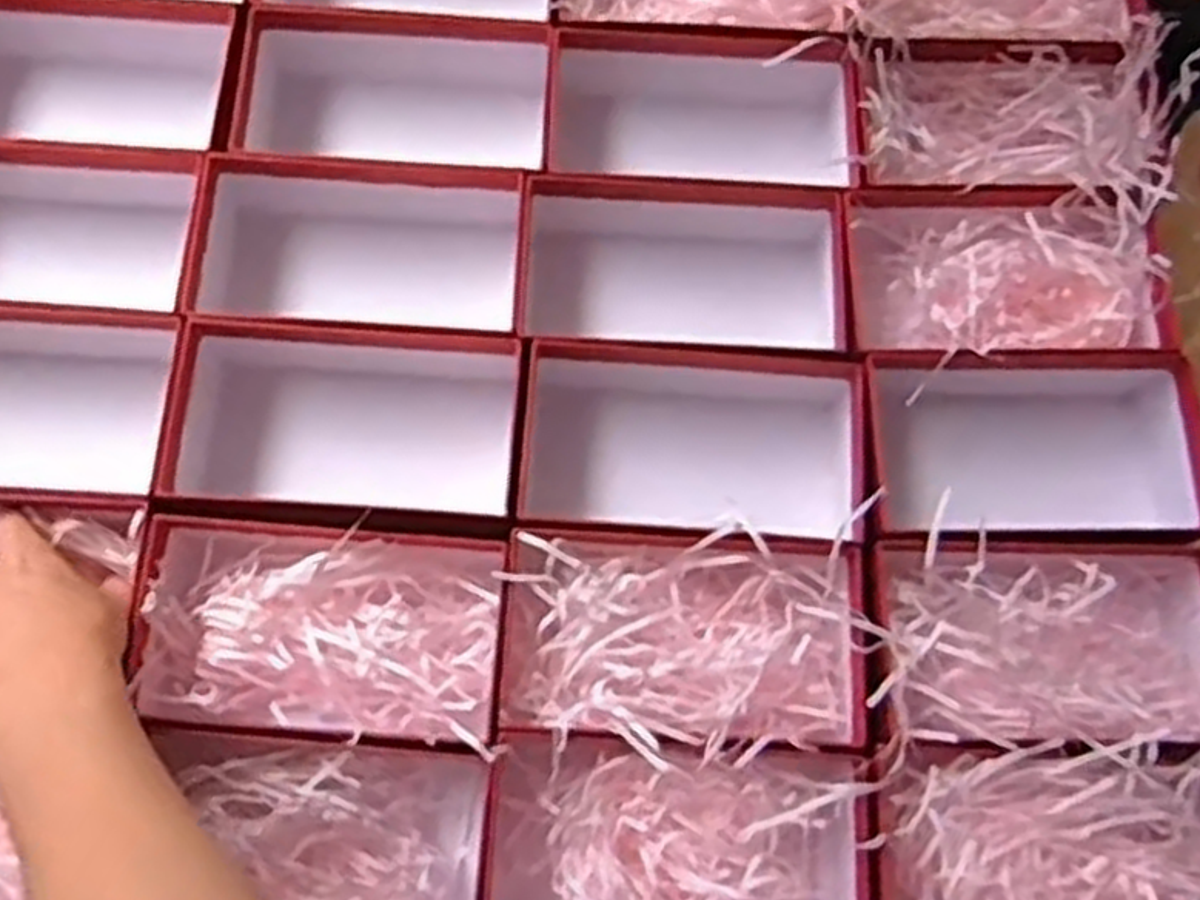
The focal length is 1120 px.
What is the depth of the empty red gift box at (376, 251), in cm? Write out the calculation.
Edge pixels: (207, 242), (515, 262)
Physical span ~ 16.2 cm
Span in pixels = sqrt((515 - 207)**2 + (262 - 242)**2) = 309 px
Distance from the camera = focal length * physical span / span in pixels = 1120 * 16.2 / 309 = 58.7 cm
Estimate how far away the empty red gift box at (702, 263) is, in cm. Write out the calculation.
Edge pixels: (528, 265), (842, 279)
Physical span ~ 16.6 cm
Span in pixels = sqrt((842 - 528)**2 + (279 - 265)**2) = 314 px
Distance from the camera = focal length * physical span / span in pixels = 1120 * 16.6 / 314 = 59.2 cm
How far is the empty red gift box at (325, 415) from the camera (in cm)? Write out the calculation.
Edge pixels: (184, 417), (510, 438)
Physical span ~ 16.2 cm
Span in pixels = sqrt((510 - 184)**2 + (438 - 417)**2) = 327 px
Distance from the camera = focal length * physical span / span in pixels = 1120 * 16.2 / 327 = 55.5 cm
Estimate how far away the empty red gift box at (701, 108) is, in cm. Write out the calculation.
Edge pixels: (553, 110), (847, 126)
Physical span ~ 16.4 cm
Span in pixels = sqrt((847 - 553)**2 + (126 - 110)**2) = 294 px
Distance from the camera = focal length * physical span / span in pixels = 1120 * 16.4 / 294 = 62.5 cm
